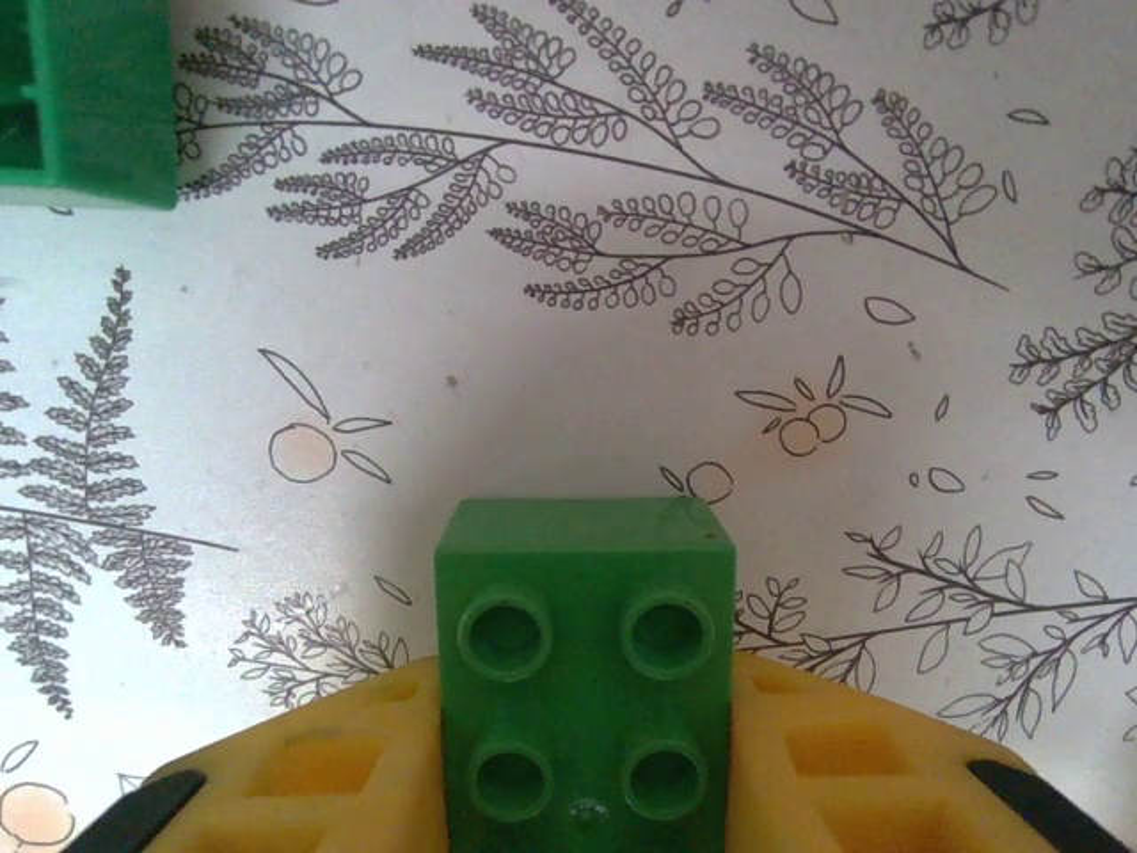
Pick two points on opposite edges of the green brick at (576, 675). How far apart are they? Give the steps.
Real size ≈ 3.1 cm
Opposite edges: (441, 675), (729, 675)
Size in pixels = 729 − 441 = 288 px
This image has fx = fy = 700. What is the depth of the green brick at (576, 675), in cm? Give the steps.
Depth = focal length × real size ÷ size in pixels = 700 × 3.1 ÷ 288 = 7.5 cm
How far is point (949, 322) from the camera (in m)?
0.09
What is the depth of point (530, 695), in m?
0.07
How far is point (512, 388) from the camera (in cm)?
8.7
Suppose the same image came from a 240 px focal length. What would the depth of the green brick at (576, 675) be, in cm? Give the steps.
Depth = focal length × real size ÷ size in pixels = 240 × 3.1 ÷ 288 = 2.6 cm
